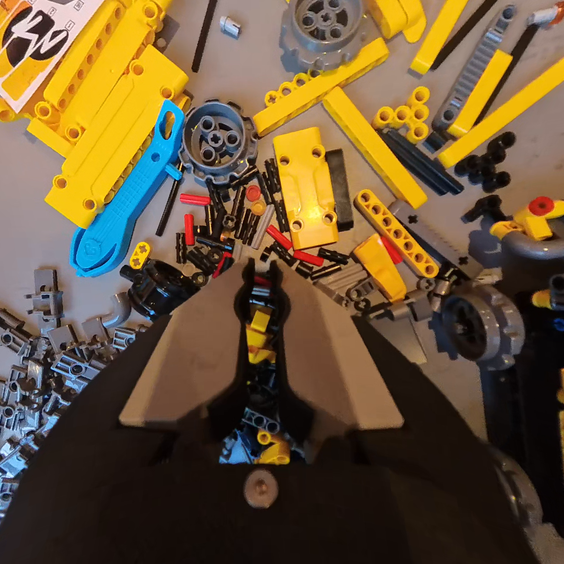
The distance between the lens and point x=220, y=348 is 0.08 m.
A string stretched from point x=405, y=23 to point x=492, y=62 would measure 0.04 m.
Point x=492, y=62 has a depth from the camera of 0.14 m.
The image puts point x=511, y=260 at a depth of 0.16 m.
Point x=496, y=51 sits 0.14 m from the camera.
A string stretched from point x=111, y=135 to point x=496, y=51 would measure 0.18 m.
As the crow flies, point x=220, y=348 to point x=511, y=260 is 0.16 m.
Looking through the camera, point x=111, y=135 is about 0.13 m away.
